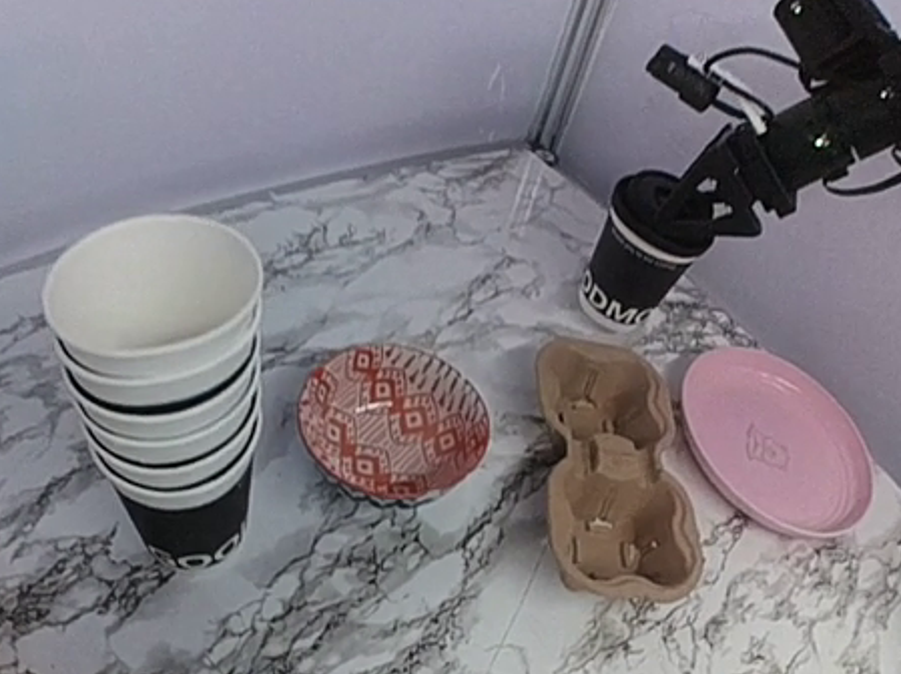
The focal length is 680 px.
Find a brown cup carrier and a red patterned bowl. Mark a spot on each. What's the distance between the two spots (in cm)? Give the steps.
Brown cup carrier: at (621, 518), depth: about 45.8 cm
Red patterned bowl: at (392, 420), depth: about 46.1 cm
Offset across the image: about 17.2 cm
Depth offset = 46.1 - 45.8 = 0.3 cm
Distance = sqrt(offset across the image^2 + depth offset^2) = sqrt(17.2^2 + 0.3^2) = 17.2 cm
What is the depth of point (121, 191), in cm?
54.3
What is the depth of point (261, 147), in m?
0.61
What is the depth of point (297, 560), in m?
0.40
